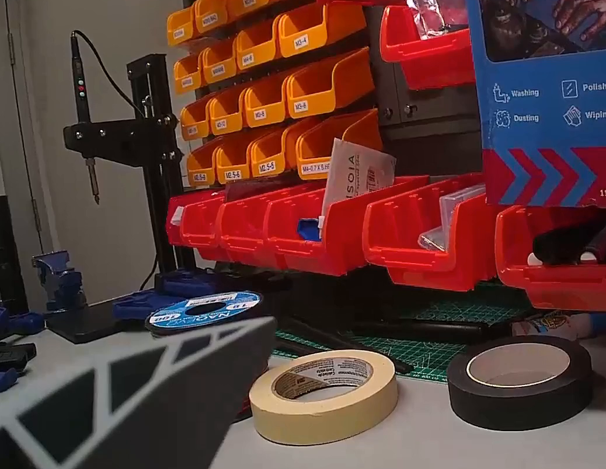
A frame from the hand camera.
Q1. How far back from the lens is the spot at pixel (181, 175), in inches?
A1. 35.3 in, roughly.

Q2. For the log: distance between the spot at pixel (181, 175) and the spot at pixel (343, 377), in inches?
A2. Roughly 20.0 in in a straight line.

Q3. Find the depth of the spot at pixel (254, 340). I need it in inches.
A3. The camera is 4.2 in from the spot at pixel (254, 340).

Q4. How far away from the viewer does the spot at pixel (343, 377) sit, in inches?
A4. That's 19.0 in.

